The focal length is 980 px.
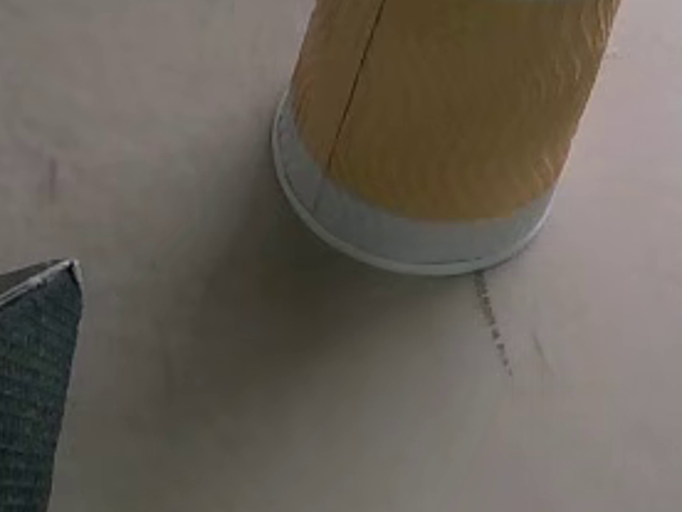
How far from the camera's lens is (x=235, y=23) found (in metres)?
0.255

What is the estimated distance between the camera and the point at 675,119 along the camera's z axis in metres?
0.257

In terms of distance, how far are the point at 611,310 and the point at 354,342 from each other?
61 millimetres

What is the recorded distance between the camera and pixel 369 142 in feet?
0.655

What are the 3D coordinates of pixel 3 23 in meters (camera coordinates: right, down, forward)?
(-0.087, -0.060, 0.247)

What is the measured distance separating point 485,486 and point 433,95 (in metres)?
0.080

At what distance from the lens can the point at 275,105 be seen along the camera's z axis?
0.800ft

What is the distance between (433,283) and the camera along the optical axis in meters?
0.224

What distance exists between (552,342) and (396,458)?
45mm

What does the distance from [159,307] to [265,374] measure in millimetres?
28

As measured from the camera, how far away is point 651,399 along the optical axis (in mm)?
216

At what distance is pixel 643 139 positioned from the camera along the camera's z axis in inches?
9.91

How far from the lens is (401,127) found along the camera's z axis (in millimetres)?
192

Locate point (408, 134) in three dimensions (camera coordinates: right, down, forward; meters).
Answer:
(0.014, -0.024, 0.193)

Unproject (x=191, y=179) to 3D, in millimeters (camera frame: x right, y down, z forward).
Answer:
(-35, -18, 231)

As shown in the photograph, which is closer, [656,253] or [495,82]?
[495,82]

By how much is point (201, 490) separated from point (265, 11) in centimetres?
12.9

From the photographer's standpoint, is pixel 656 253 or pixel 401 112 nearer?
pixel 401 112

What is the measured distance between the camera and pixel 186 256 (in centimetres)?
22.0

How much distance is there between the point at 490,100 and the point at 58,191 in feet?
0.339

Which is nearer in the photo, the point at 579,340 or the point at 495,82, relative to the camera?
the point at 495,82
